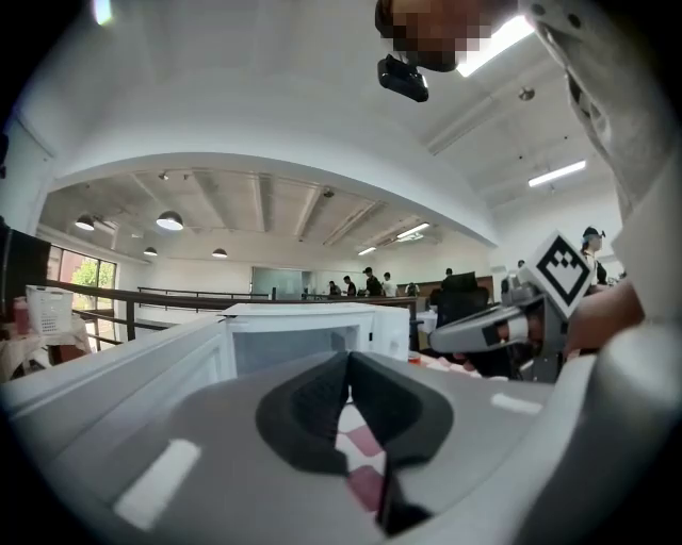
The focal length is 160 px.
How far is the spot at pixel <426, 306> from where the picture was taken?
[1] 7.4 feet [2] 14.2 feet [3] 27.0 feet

[1] 7.4 feet

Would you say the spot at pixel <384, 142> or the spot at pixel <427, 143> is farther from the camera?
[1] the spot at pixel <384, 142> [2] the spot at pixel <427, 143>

[2] the spot at pixel <427, 143>

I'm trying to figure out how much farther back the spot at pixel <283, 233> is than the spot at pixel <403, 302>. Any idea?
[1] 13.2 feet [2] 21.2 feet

[1] 13.2 feet

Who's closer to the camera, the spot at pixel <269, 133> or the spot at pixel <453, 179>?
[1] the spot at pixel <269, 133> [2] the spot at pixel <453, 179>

[1] the spot at pixel <269, 133>

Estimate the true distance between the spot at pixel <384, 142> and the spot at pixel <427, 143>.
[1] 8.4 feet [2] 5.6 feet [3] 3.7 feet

[3] 3.7 feet

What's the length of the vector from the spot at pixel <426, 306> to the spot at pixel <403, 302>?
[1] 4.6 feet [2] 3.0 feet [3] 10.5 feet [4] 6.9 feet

[2] 3.0 feet

